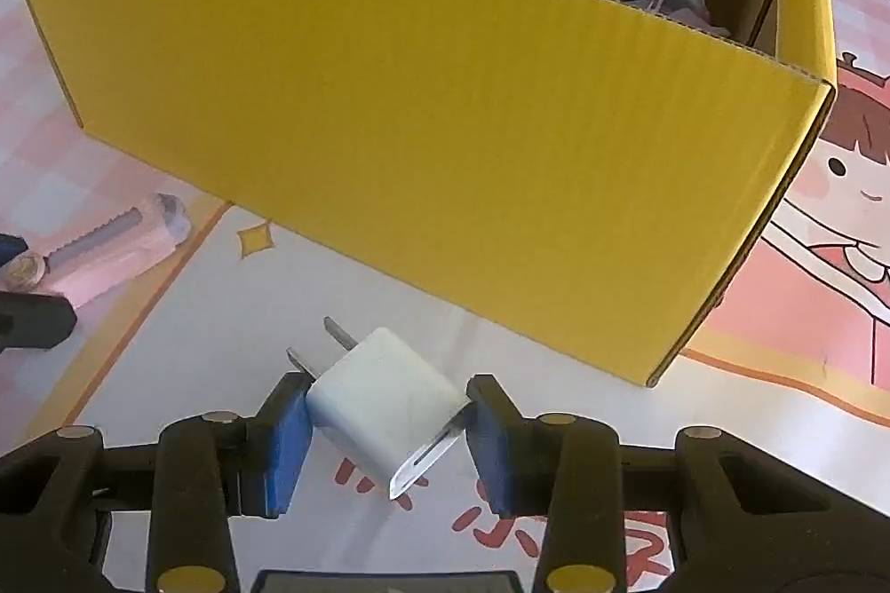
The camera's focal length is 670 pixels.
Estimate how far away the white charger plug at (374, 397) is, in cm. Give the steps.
True size ≈ 2.5 cm
Endpoints: (333, 440), (416, 354)
Apparent size = √((416 − 333)² + (440 − 354)²) = 120 px
Distance from the camera = focal length × true size ÷ apparent size = 670 × 2.5 ÷ 120 = 14.0 cm
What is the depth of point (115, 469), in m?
0.08
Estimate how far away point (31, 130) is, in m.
0.26
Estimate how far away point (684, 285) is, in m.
0.14
